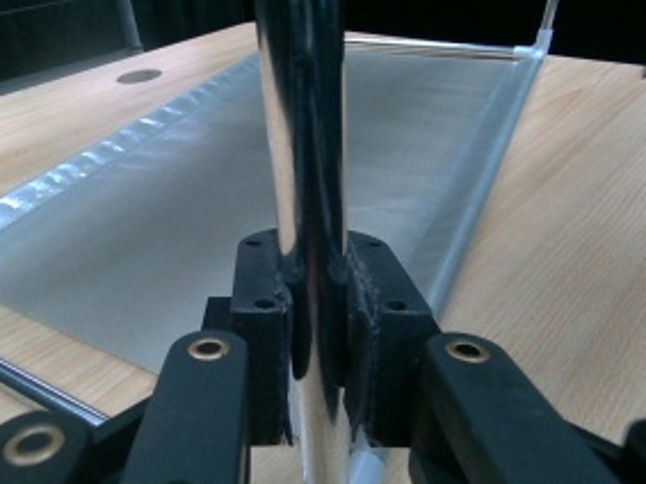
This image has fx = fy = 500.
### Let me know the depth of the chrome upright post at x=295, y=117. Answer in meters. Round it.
0.07 m

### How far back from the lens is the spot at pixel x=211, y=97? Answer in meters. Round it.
0.46 m

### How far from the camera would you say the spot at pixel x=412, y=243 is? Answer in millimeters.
256 mm

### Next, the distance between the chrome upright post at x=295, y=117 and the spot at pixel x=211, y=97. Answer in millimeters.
413 mm

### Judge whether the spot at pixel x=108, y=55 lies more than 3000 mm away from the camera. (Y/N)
N

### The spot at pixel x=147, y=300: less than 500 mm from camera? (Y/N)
Y

